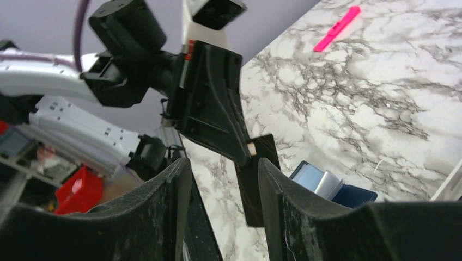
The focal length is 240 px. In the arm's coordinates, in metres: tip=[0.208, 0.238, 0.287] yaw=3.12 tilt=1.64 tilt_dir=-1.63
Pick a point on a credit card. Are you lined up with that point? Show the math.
Credit card: pixel (263, 142)
Spot straight below the gripper: below the picture
Error right in the picture ~ 0.007 m
Error up in the picture ~ 0.056 m
Picture right, in the arm's axes = (cos(yaw), sin(yaw)) = (cos(3.12), sin(3.12)) = (-1.000, 0.022)
Picture up, in the arm's axes = (-sin(yaw), cos(yaw)) = (-0.022, -1.000)
Move = error right * picture right + error up * picture up = 0.007 * (-1.000, 0.022) + 0.056 * (-0.022, -1.000) = (-0.008, -0.056) m
New position = tip + move = (0.208, 0.238) + (-0.008, -0.056) = (0.200, 0.182) m
Distance to move = sqrt((-0.008)**2 + (-0.056)**2) = 0.057 m
Lined up (within 0.02 m)? 0.057 >= 0.02, so no
